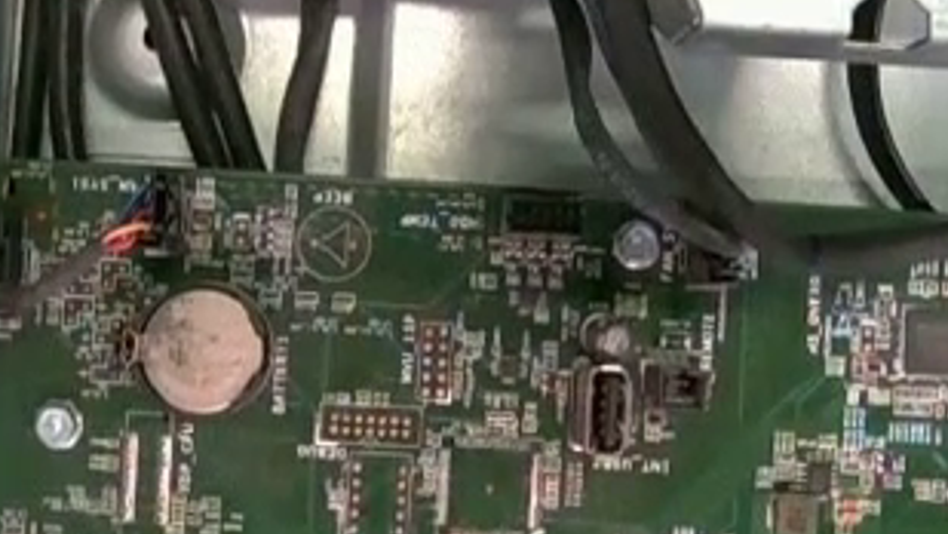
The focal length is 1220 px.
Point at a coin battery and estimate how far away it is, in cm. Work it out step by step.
Location: (210, 351)
Endpoints: (162, 398), (241, 300)
Span in pixels = √((241 - 162)² + (398 - 300)²) = 126 px
Actual span ≈ 2.0 cm
Depth = focal length × actual span / span in pixels = 1220 × 2.0 / 126 = 19.4 cm
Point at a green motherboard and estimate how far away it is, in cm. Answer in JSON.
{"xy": [421, 501], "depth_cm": 20.3}
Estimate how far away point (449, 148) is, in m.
0.218
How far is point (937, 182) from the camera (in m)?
0.217
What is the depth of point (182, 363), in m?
0.197
